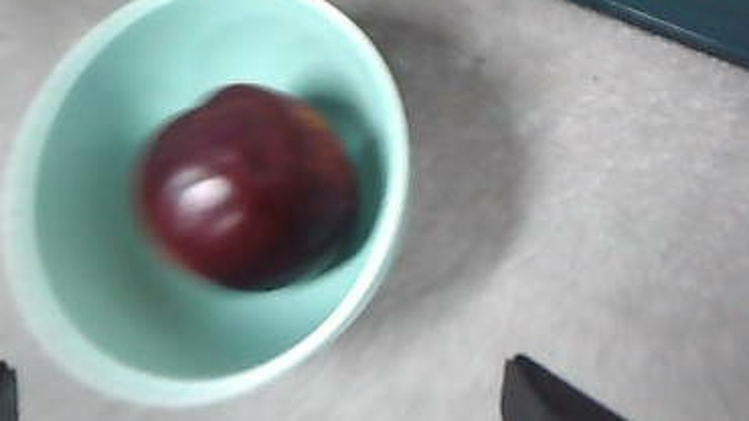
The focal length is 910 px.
The bowl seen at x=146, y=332: nearer than 3 in to the end effector's fingertips?
A. Yes
B. No
Answer:
B
How far ahead of the fingertips, along the gripper's axis, is the plum?
A. 11.4 in
B. 3.0 in
C. 7.3 in
D. 4.6 in
Answer:
D
